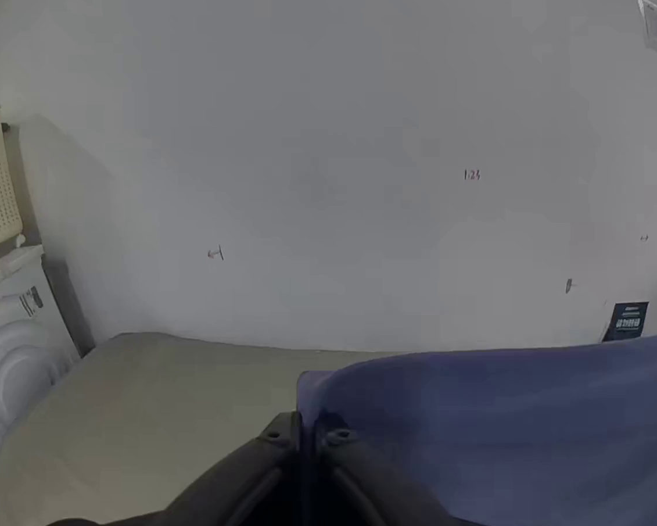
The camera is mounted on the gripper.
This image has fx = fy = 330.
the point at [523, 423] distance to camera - 160 millimetres
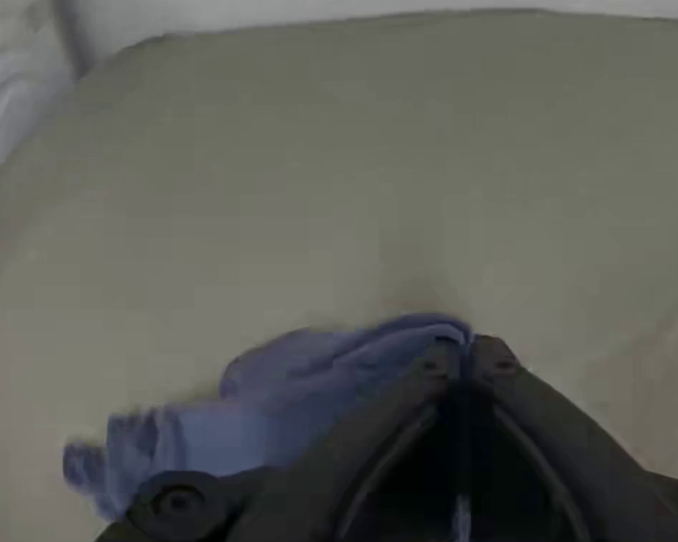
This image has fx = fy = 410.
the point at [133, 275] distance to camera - 465 millimetres
